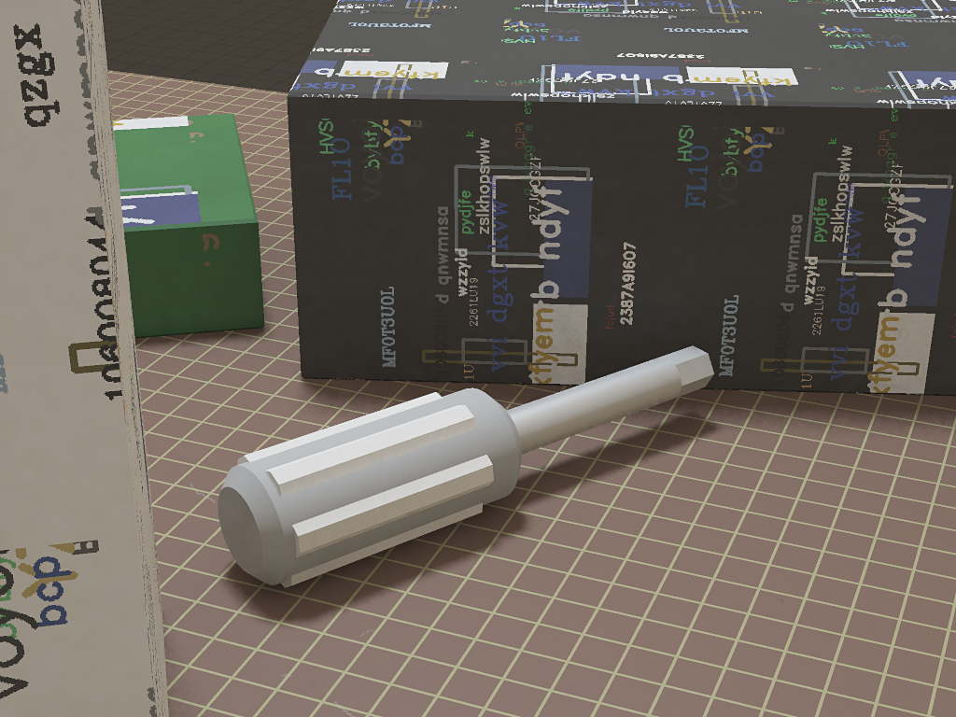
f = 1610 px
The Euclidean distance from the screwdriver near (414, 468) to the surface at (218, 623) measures 4.4 cm.
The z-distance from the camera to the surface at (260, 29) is 317.2 cm.
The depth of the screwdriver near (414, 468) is 29.3 cm.
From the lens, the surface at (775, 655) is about 27.3 cm away.
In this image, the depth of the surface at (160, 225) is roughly 37.3 cm.
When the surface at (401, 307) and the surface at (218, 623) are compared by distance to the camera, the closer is the surface at (218, 623).
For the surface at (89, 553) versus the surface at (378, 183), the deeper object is the surface at (378, 183).
